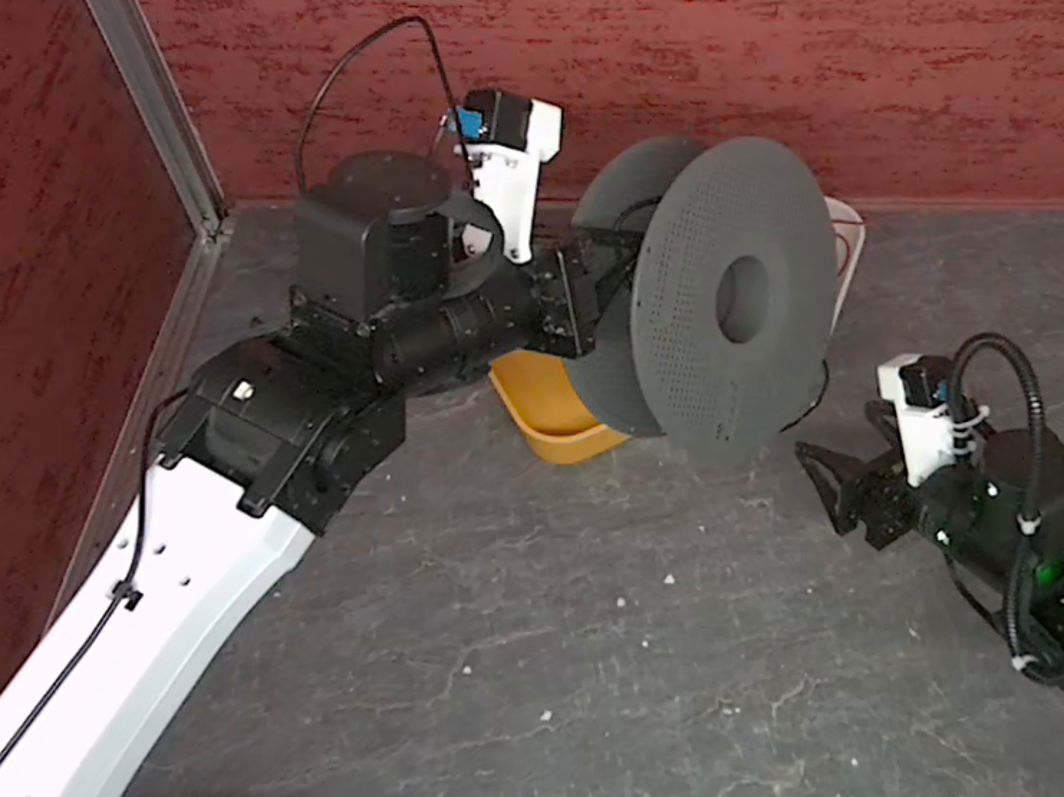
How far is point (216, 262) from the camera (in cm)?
121.9
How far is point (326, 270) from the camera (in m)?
0.468
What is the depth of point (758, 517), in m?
0.985
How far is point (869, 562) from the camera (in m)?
0.961
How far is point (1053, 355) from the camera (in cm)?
110.5
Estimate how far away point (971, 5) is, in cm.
104.7
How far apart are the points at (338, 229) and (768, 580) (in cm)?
61.8
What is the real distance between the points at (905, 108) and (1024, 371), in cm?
59.7
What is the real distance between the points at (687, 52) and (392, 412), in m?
0.702
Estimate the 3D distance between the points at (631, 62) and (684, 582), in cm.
53.7
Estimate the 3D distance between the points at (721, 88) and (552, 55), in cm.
18.6
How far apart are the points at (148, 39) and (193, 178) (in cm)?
18.2
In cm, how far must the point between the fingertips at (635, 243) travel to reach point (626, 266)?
2.2
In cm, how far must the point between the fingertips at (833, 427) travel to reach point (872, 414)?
3.9
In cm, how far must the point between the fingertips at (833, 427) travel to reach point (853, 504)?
9.8
